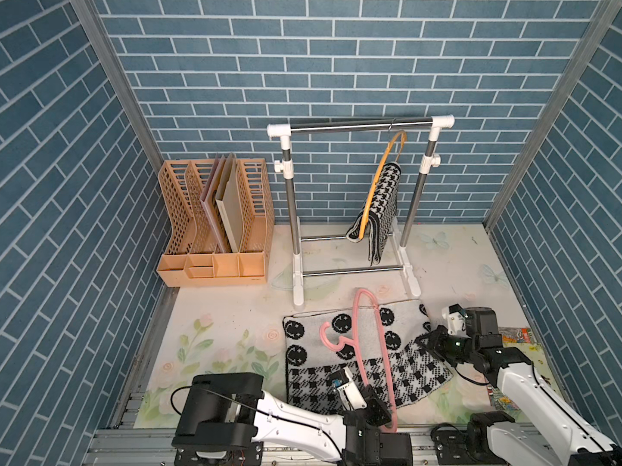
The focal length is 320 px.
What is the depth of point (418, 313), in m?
0.95
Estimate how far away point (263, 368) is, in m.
0.88
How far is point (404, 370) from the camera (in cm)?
83.9
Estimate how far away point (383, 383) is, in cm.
83.3
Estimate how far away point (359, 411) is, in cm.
66.5
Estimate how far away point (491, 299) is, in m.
1.03
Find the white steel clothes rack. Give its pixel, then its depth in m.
(412, 284), 1.012 m
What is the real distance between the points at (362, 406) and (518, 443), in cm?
29.2
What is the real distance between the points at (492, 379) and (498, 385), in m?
0.02
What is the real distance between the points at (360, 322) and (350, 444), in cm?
43.6
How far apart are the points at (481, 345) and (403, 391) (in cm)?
24.8
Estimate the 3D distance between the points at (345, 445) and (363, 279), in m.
0.60
